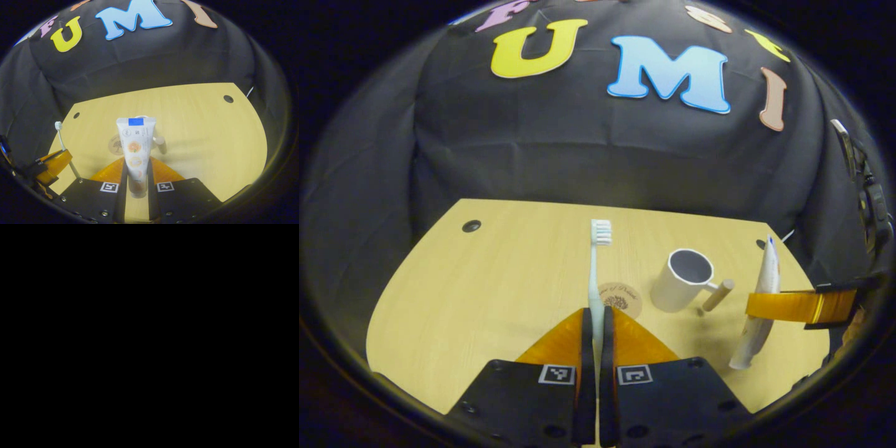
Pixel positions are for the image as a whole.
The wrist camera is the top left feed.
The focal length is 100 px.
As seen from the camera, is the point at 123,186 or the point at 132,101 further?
the point at 132,101

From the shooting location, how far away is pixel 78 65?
46.8 cm

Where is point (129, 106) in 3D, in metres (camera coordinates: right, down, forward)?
(-0.094, -0.030, 0.464)

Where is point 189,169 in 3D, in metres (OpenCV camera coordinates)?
(0.115, 0.174, 0.212)

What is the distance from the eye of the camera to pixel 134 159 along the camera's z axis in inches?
4.34

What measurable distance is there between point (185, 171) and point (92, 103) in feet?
2.111

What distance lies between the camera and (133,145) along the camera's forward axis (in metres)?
0.109

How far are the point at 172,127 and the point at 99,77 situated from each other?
1.825 feet

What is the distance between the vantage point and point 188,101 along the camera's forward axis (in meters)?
0.413

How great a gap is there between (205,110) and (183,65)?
0.975 feet

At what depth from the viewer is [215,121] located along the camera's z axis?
1.018ft

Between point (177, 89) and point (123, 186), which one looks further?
point (177, 89)

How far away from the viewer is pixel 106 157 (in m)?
0.283

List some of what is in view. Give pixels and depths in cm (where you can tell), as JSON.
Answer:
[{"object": "toothbrush", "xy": [58, 125]}, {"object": "toothpaste", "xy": [136, 146], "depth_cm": 10.9}, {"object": "cup", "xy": [159, 144]}]

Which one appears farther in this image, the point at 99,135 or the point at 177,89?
the point at 177,89

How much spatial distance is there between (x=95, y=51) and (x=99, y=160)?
0.627 m

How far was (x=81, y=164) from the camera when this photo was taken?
264 mm

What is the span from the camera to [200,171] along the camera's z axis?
0.200 m
